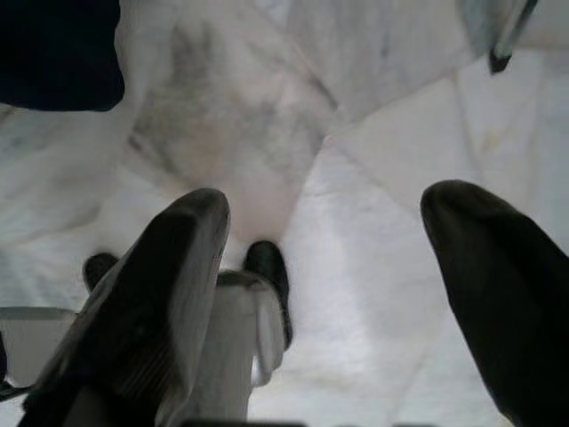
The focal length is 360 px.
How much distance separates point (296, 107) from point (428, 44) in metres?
0.240

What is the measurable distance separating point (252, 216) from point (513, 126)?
463 millimetres

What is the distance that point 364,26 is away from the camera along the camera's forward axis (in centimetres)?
59.3

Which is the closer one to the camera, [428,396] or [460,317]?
[460,317]

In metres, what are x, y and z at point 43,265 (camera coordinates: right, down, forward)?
(-0.425, 0.096, 0.613)

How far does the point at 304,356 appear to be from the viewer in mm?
623

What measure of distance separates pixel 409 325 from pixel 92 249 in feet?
1.827

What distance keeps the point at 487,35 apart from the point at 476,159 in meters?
0.203

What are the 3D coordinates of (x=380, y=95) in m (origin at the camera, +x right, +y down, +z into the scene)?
(0.151, -0.189, 0.600)

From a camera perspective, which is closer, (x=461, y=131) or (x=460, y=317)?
(x=460, y=317)

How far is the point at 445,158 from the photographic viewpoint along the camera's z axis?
60.7 centimetres

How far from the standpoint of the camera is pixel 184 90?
23.51 inches

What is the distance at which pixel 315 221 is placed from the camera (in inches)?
24.00

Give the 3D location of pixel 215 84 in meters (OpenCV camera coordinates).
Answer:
(-0.123, -0.208, 0.597)

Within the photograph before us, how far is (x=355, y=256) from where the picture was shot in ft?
2.010

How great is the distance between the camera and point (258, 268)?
58.1 centimetres

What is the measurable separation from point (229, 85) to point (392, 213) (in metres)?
0.345

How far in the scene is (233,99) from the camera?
0.599 metres

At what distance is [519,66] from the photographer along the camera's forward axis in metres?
0.599

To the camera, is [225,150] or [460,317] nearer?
[460,317]

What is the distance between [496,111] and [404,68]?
17.1cm
